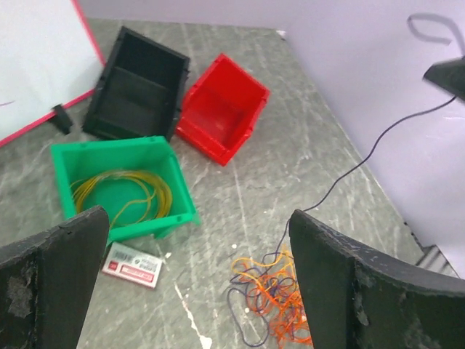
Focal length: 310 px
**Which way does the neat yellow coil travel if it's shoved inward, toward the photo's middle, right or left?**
right

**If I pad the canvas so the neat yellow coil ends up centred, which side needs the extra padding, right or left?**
left

